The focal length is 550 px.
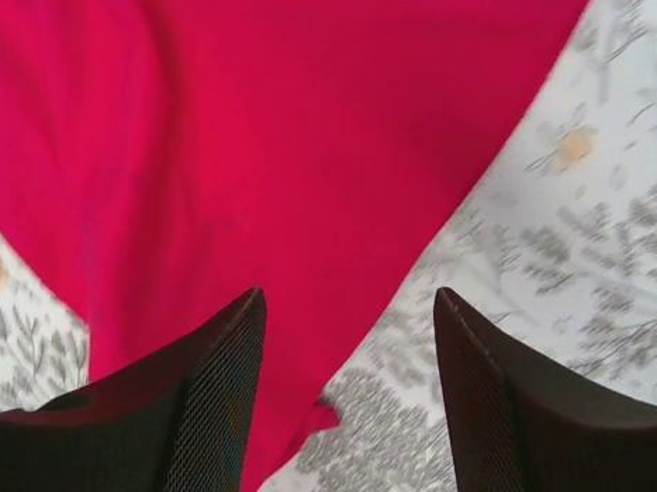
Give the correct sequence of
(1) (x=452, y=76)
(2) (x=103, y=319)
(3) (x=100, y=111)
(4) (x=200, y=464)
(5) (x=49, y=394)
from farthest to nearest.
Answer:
1. (5) (x=49, y=394)
2. (2) (x=103, y=319)
3. (3) (x=100, y=111)
4. (1) (x=452, y=76)
5. (4) (x=200, y=464)

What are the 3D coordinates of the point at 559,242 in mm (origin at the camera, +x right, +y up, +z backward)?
(109, 2, -256)

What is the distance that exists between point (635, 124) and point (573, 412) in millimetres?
211

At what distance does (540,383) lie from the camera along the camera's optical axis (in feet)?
0.27

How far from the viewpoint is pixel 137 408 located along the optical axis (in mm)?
72

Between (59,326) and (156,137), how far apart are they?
0.14 meters

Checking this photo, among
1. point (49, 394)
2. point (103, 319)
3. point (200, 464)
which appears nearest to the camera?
point (200, 464)

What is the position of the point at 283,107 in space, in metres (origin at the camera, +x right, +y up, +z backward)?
(-0.022, 0.069, -0.273)

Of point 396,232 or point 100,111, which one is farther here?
point 100,111

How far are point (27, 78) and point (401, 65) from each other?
0.20 meters

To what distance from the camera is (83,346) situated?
0.34m

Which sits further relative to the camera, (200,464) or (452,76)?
(452,76)

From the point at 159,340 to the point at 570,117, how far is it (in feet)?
0.81

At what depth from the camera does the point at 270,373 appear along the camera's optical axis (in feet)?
1.02

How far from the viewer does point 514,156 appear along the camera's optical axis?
0.25 m

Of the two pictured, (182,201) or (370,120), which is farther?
(182,201)

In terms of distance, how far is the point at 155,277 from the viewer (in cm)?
31.2

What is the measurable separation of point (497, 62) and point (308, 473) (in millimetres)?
245

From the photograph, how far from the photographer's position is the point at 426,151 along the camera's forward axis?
26.1 centimetres

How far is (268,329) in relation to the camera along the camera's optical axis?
307mm

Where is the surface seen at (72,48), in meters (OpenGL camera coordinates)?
(-0.135, 0.104, -0.292)

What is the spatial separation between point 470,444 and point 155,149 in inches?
9.42

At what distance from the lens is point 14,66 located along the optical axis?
0.30m
